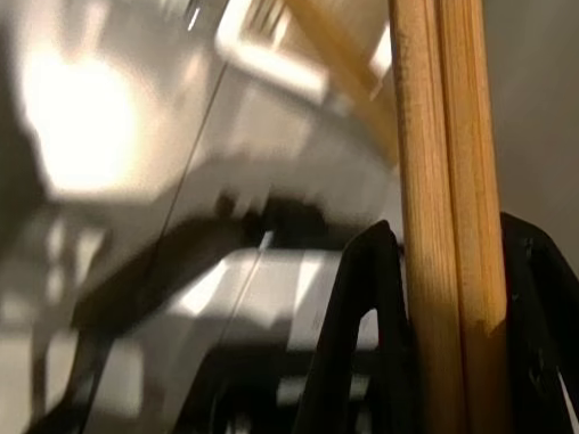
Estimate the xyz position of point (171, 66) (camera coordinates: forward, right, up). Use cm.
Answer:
(89.5, -13.1, 17.0)

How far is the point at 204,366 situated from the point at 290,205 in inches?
11.51

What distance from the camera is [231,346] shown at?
73.1cm

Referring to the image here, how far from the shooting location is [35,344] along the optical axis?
938 millimetres

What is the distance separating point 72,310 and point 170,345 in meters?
0.264

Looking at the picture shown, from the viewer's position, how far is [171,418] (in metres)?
0.737

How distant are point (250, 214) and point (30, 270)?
0.265 metres

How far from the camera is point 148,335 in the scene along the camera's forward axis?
71.7 centimetres

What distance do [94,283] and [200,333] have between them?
0.862 feet

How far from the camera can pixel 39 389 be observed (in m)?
0.952

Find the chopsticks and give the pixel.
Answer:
[448,150]

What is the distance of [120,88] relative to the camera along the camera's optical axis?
2.920 feet

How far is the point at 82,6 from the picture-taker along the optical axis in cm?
86.0

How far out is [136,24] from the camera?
876 mm

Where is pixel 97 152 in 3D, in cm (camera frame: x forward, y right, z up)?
(90.2, -21.7, 7.2)
